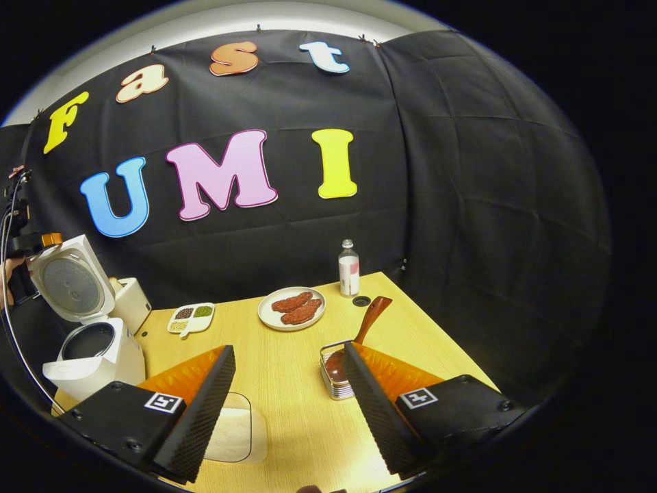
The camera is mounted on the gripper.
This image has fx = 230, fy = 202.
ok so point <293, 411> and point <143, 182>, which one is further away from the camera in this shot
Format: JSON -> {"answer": "point <143, 182>"}
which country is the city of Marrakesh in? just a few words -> Morocco
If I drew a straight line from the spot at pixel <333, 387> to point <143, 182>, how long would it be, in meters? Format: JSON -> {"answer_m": 0.874}
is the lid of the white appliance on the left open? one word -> Yes
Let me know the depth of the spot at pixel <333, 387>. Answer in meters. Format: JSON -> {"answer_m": 0.297}
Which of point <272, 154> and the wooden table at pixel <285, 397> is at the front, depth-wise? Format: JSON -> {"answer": "wooden table at pixel <285, 397>"}
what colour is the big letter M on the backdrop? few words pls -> Pinkish purple
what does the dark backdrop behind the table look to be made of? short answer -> Black fabric
